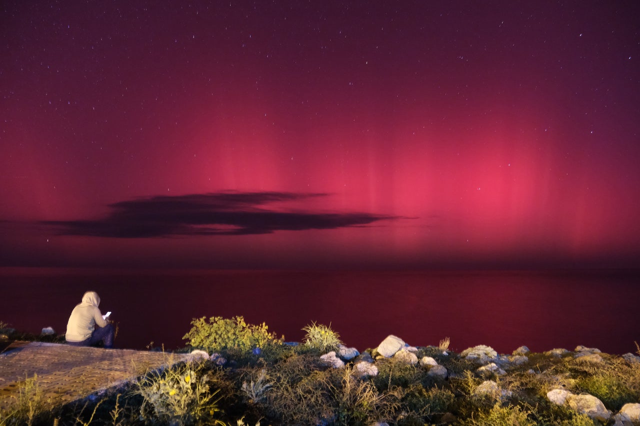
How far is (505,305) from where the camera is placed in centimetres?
4244

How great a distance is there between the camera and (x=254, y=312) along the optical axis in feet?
120

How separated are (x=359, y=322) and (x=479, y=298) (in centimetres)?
2272

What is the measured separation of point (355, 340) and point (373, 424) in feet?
74.0

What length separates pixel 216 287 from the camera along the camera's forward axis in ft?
210

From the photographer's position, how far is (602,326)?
31.3m

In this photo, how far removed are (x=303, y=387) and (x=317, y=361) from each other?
2.00 metres

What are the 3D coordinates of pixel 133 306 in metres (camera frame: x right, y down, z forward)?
(-19.26, 9.70, 39.91)

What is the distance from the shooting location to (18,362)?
19.7ft

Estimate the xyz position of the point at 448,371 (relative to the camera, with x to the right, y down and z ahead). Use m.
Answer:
(2.47, 3.06, 7.44)

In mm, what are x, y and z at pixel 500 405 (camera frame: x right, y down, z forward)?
(2468, 2642, 5297)

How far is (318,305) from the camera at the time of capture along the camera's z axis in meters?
41.7

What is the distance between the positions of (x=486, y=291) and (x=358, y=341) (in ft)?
122

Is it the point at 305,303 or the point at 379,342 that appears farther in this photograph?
the point at 305,303

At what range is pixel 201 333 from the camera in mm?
9336

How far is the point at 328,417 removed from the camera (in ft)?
16.1

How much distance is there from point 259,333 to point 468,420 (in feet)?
18.4

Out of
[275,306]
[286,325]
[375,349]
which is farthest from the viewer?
[275,306]

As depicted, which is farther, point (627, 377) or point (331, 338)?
point (331, 338)

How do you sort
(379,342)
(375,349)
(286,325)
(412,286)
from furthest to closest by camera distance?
(412,286) > (286,325) > (379,342) > (375,349)

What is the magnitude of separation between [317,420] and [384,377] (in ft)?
6.82

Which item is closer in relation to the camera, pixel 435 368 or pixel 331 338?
pixel 435 368

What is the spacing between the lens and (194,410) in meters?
4.29
